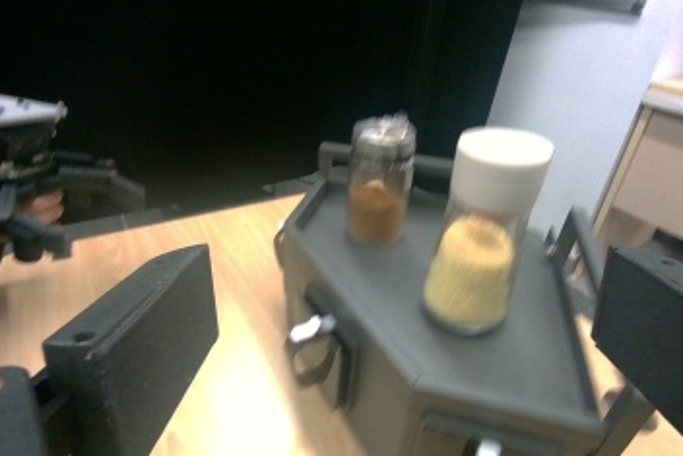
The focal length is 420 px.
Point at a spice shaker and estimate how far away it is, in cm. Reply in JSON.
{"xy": [501, 154], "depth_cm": 26.9}
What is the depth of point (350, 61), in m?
1.210
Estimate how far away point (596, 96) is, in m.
1.483
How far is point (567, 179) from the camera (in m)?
1.661
